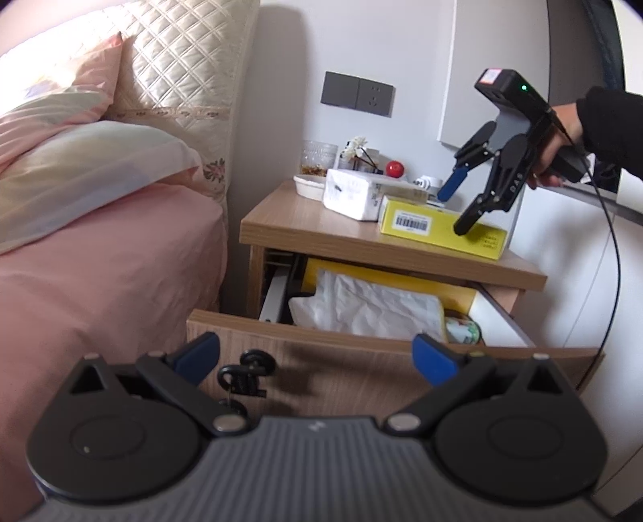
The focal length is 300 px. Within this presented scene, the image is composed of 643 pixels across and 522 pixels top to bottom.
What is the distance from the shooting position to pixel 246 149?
69.0cm

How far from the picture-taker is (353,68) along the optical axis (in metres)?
0.621

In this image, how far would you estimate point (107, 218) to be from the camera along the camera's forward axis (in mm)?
279

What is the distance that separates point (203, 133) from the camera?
0.542 meters

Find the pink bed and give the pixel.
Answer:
(101,280)

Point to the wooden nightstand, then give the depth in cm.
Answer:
(306, 224), 32.4 cm

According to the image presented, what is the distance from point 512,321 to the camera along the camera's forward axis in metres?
0.344

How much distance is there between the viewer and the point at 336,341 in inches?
7.16

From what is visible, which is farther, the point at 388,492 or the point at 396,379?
the point at 396,379

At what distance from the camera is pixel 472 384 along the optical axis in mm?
72

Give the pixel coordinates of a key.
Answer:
(234, 405)

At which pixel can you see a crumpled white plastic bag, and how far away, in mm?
[362,305], 355 mm

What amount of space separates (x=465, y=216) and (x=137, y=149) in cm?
42.1

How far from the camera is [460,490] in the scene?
3.8 centimetres

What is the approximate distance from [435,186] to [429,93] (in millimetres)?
258

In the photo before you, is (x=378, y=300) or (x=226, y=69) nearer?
(x=378, y=300)

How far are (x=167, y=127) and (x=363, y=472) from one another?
0.663m

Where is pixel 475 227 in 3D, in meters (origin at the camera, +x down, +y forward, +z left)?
(-0.048, 0.325, -0.191)

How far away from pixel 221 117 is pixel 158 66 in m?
0.205

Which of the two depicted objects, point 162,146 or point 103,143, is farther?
point 162,146

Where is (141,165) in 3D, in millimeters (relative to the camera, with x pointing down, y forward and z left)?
(-134, 327, 236)
